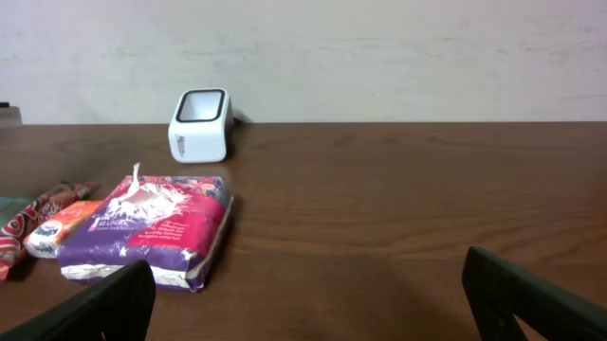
Q1. Give me the fingertip distance to the packet at (45, 240).
A1. 34.3 cm

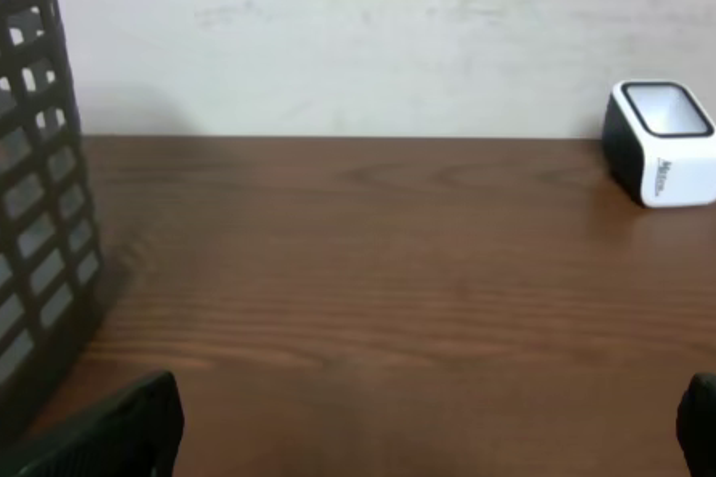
Q2. Give me the fingertip distance to the grey slatted basket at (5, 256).
A2. 25.0 cm

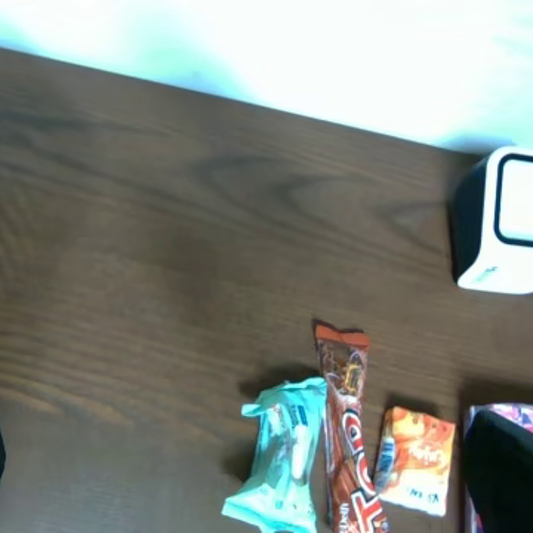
Q3. Give me the fingertip distance to the long red snack wrapper.
A3. 32.7 cm

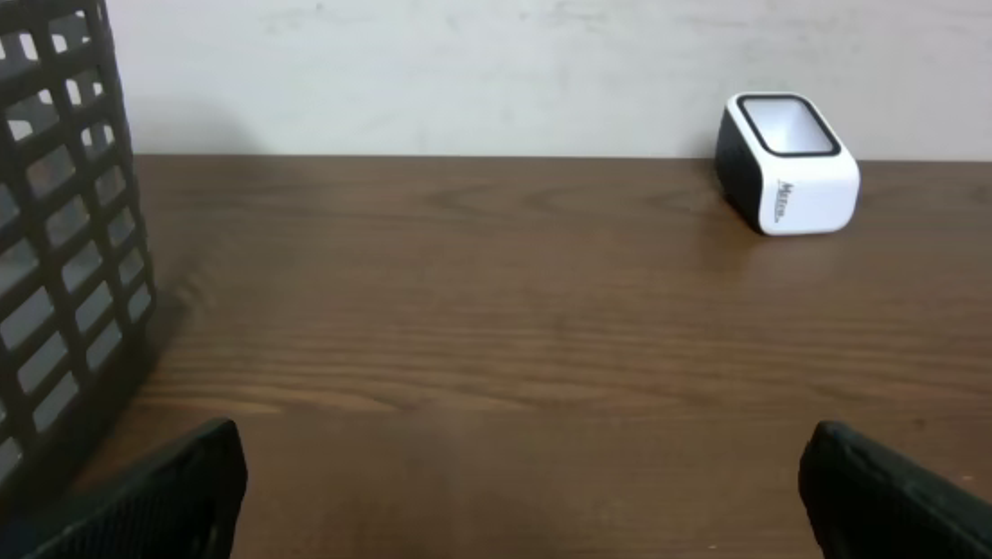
Q4. Give me the fingertip distance to the grey slatted basket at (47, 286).
A4. 24.8 cm

